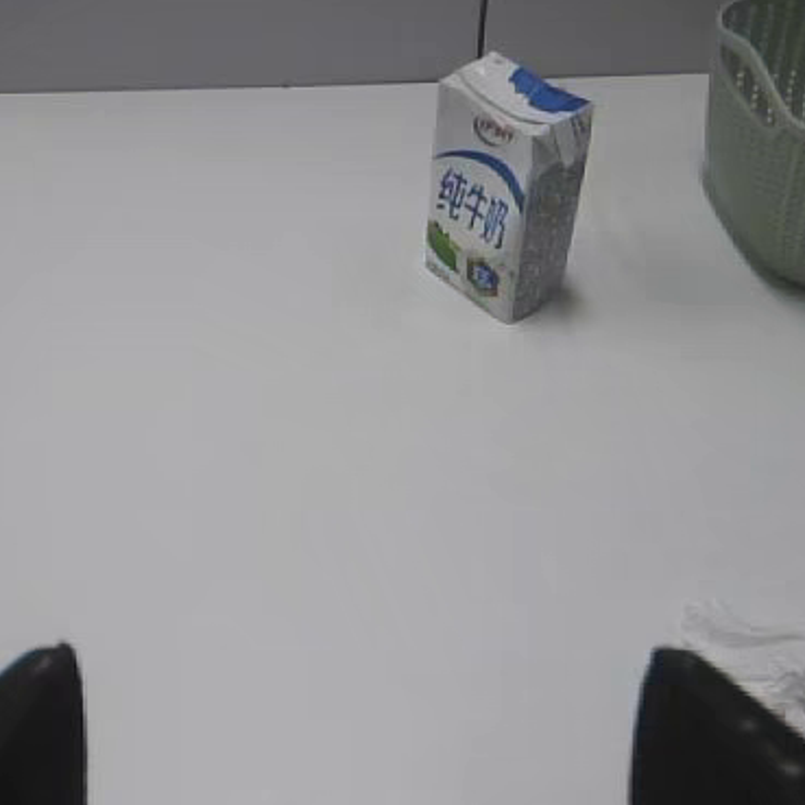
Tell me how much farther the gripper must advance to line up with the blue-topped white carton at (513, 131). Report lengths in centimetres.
37.4 cm
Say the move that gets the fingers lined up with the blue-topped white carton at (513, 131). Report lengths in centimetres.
right: 7.1 cm, up: 3.7 cm
